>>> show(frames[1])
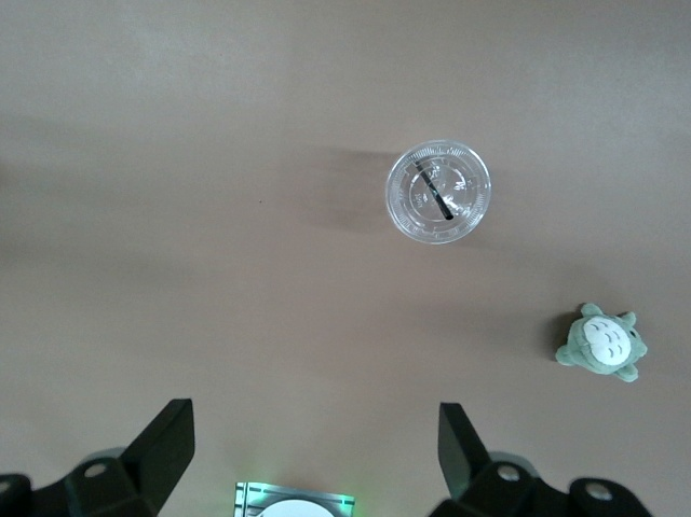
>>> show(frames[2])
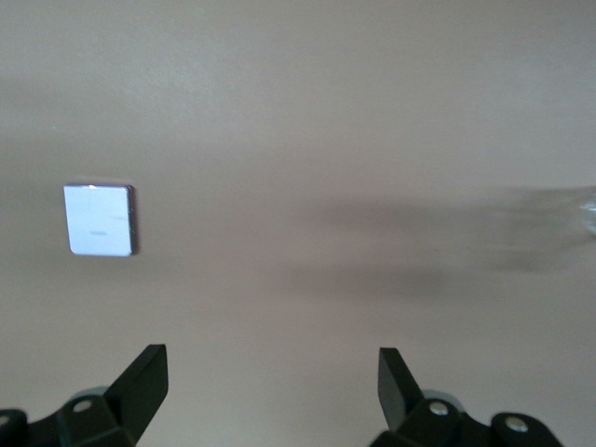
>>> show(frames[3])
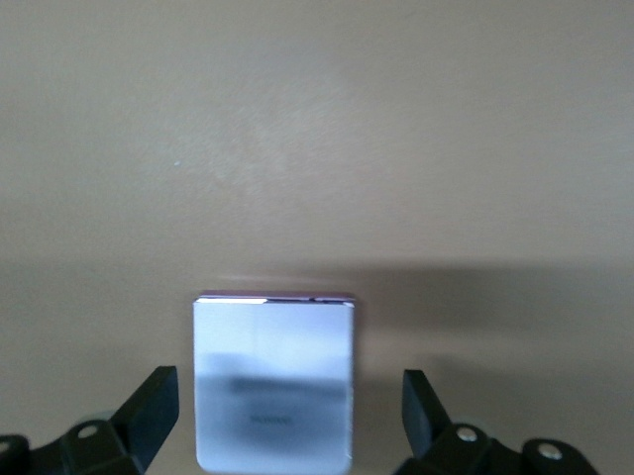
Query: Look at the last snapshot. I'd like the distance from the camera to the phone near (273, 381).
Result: About 182 millimeters.
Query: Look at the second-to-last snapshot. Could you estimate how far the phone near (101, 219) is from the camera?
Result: About 434 millimeters.
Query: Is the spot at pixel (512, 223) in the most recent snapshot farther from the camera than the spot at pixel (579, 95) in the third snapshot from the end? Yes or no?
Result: No.
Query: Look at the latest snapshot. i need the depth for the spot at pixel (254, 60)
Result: About 190 millimeters.
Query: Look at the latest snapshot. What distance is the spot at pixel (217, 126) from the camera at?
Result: About 193 millimeters.
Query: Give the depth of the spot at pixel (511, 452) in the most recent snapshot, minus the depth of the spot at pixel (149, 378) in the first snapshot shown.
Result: -519 millimeters.
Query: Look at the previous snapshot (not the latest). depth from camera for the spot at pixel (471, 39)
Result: About 384 millimeters.
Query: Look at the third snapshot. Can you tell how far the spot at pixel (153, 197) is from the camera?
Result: About 197 millimeters.
